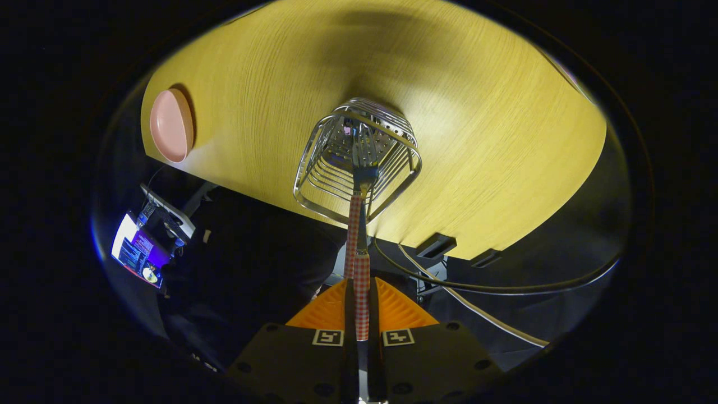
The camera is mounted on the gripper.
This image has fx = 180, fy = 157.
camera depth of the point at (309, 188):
28.8 cm
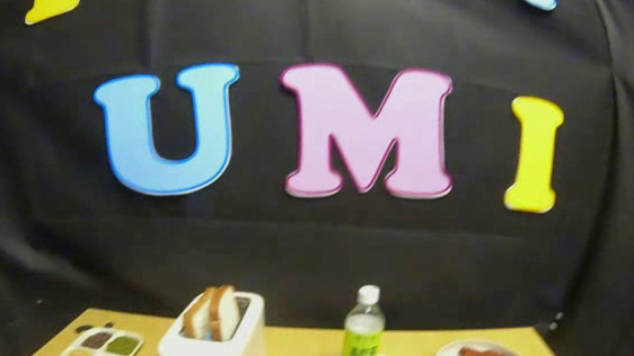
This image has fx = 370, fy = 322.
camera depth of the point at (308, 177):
76.7 cm
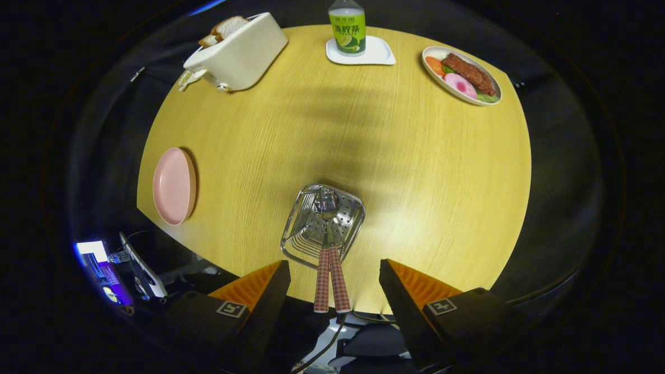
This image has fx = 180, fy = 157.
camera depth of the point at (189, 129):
35.6 cm
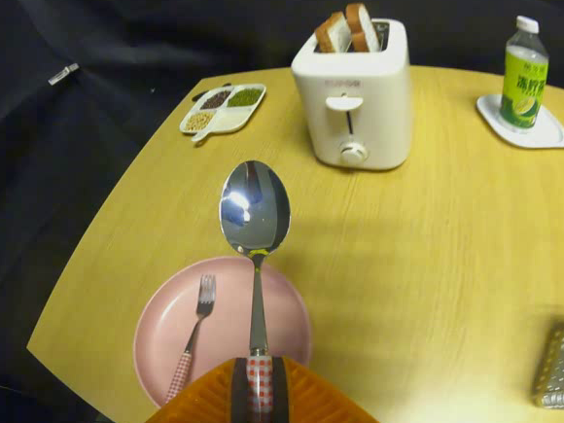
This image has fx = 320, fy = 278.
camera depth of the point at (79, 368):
32.0 cm
